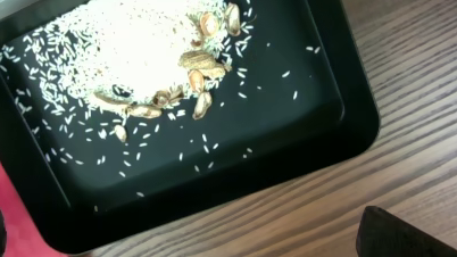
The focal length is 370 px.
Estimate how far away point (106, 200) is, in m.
0.322
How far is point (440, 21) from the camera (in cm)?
27.2
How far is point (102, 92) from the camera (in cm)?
29.8
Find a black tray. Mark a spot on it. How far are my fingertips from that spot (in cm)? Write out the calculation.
Where the fingertips would meet: at (179, 223), depth ≈ 9.5 cm
Black tray: at (309, 132), depth ≈ 29.6 cm
Forward = object depth − fingertip depth = 29.6 − 9.5 = 20.1 cm
Right of the fingertips ≈ 10.4 cm
Down from the fingertips ≈ 0.1 cm
Straight-line distance = √(forward² + right² + down²) = √(20.1² + 10.4² + 0.1²) = 22.6 cm
